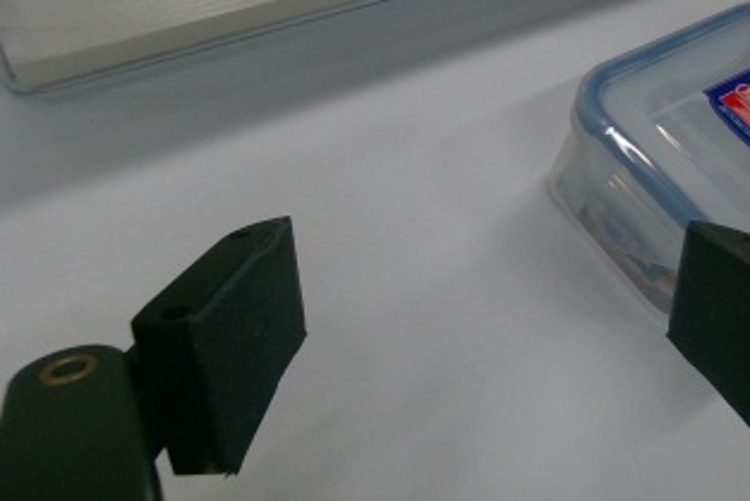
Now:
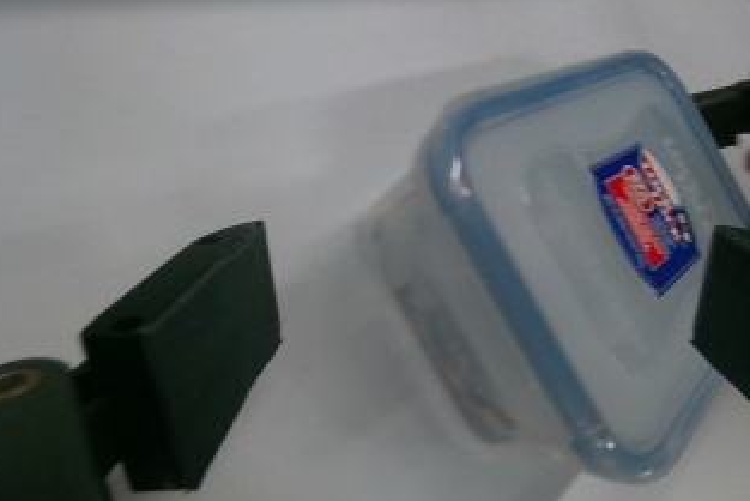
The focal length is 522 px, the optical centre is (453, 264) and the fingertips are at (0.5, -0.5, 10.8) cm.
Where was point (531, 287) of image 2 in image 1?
[663, 169]
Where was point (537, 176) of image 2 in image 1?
[660, 104]
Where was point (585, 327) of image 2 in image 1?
[714, 190]
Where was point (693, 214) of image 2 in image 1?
out of view
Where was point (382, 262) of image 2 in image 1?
[565, 198]
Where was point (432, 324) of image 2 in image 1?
[607, 226]
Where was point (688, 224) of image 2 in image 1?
out of view
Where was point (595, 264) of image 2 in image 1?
[716, 151]
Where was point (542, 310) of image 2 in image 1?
[675, 181]
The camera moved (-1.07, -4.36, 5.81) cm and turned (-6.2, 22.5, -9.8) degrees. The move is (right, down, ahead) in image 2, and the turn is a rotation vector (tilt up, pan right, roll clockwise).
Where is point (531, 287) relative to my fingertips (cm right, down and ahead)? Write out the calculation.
In image 1: (663, 169)
Lens distortion: small
With the camera's turn undone = (663, 169) rotated by (6.2, -22.5, 9.8) degrees = (467, 137)
Parallax in y = 137 - 287 = -150 px
Pixels from centre = 137 - 264 = -127 px
Depth = (focal length * move down - pixels from centre * move ahead) / parallax = (522 * (-4.36) - (-127) * 5.81) / (-150) = (-2275.92 - (-737.87)) / (-150) = -1538.05 / (-150) = 10.3 cm
Right of the camera = (x - centre x) * depth / focal length = (531 - 453) * 10.3 / 522 = 1.5 cm
Down from the camera = (y - centre y) * depth / focal length = (287 - 264) * 10.3 / 522 = 0.5 cm
Offset = (right, down, depth) - fingertips = (1.5, 0.5, 10.3) - (0.5, -0.5, 10.8) = (1.0, 1.0, -0.5) cm
Between the fingers? yes
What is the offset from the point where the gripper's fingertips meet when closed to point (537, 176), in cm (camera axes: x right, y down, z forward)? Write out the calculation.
In image 1: (660, 104)
Lens distortion: small
With the camera's turn undone = (660, 104) rotated by (6.2, -22.5, 9.8) degrees = (476, 75)
Parallax in y = 75 - 176 = -101 px
Pixels from centre = 75 - 264 = -189 px
Depth = (focal length * move down - pixels from centre * move ahead) / parallax = (522 * (-4.36) - (-189) * 5.81) / (-101) = (-2275.92 - (-1098.09)) / (-101) = -1177.83 / (-101) = 11.7 cm
Right of the camera = (x - centre x) * depth / focal length = (537 - 453) * 11.7 / 522 = 1.9 cm
Down from the camera = (y - centre y) * depth / focal length = (176 - 264) * 11.7 / 522 = -2.0 cm
Offset = (right, down, depth) - fingertips = (1.9, -2.0, 11.7) - (0.5, -0.5, 10.8) = (1.4, -1.5, 0.9) cm
Between the fingers? maybe
